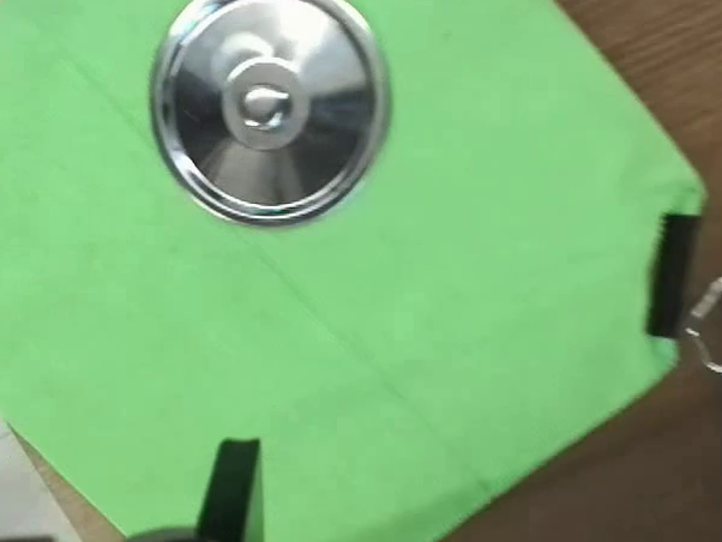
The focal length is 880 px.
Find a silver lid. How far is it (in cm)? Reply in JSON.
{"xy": [268, 67], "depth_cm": 34.7}
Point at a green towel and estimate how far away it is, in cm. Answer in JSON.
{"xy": [401, 337], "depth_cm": 37.8}
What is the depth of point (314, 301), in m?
0.38
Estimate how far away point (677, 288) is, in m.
0.35
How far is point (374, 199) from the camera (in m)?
0.36
